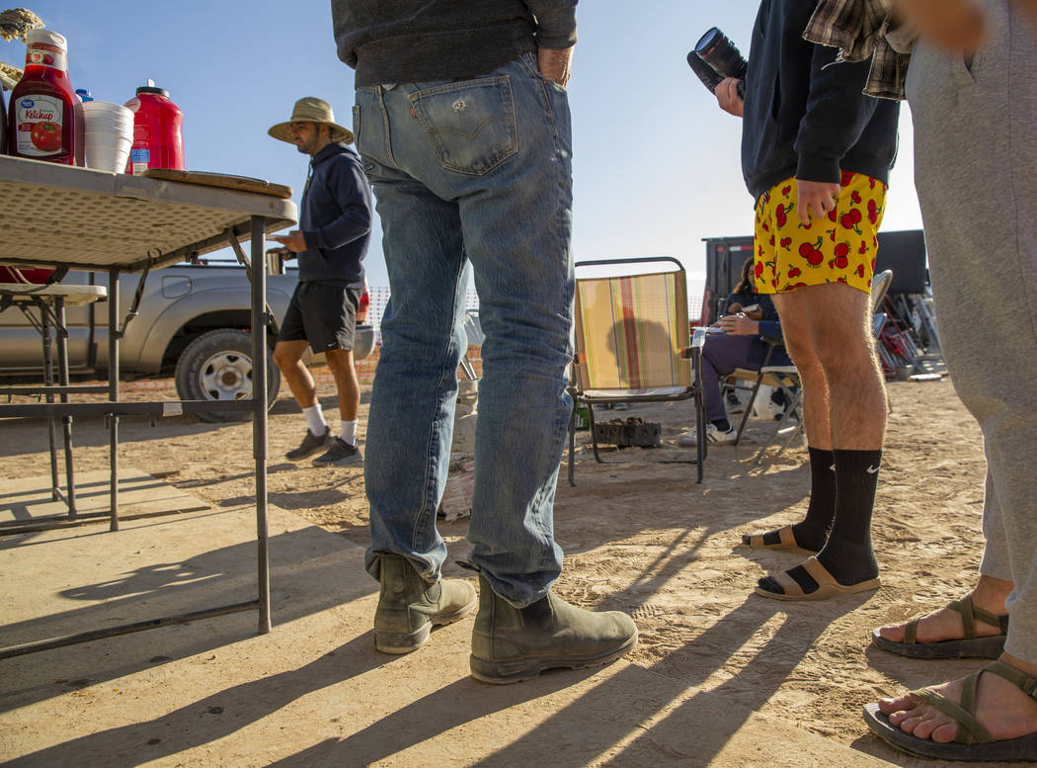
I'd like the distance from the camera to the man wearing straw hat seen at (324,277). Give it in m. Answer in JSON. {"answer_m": 4.01}
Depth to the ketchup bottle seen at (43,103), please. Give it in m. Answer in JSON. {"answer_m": 1.72}
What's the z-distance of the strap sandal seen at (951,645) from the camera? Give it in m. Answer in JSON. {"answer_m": 1.67}
